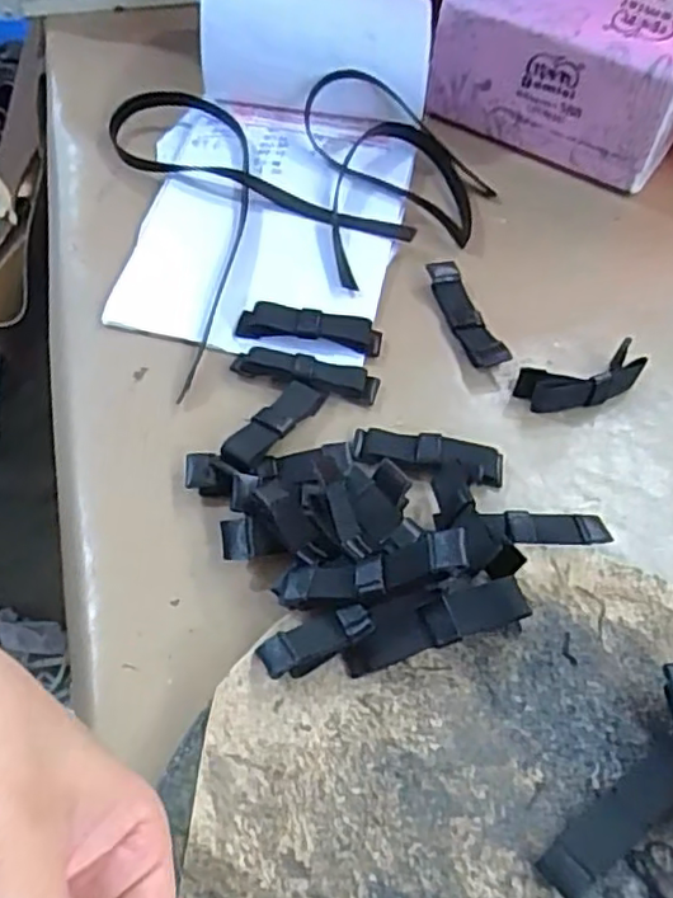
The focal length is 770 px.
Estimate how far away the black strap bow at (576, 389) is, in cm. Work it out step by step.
Endpoints: (511, 396), (648, 360)
True span: about 6.6 cm
Span in pixels = sqrt((648 - 511)^2 + (396 - 360)^2) = 142 px
Distance = focal length * true span / span in pixels = 770 * 6.6 / 142 = 35.8 cm
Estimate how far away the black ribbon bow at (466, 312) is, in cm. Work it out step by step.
Endpoints: (429, 264), (495, 370)
True span: about 6.3 cm
Span in pixels = sqrt((495 - 429)^2 + (370 - 264)^2) = 125 px
Distance = focal length * true span / span in pixels = 770 * 6.3 / 125 = 38.8 cm
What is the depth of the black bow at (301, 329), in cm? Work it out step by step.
Endpoints: (238, 317), (381, 339)
True span: about 7.0 cm
Span in pixels = sqrt((381 - 238)^2 + (339 - 317)^2) = 145 px
Distance = focal length * true span / span in pixels = 770 * 7.0 / 145 = 37.2 cm
